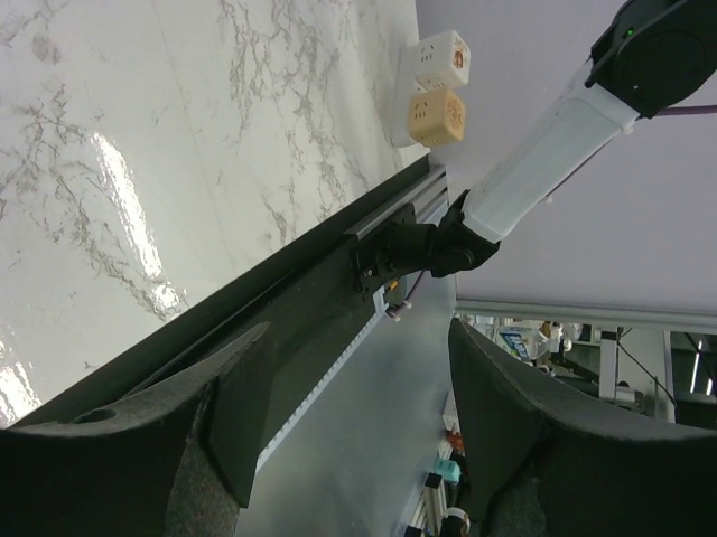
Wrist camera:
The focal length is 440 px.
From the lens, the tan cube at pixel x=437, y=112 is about 0.558 metres away.
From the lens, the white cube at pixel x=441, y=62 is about 0.571 metres away.
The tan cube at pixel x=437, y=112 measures 0.074 metres across.
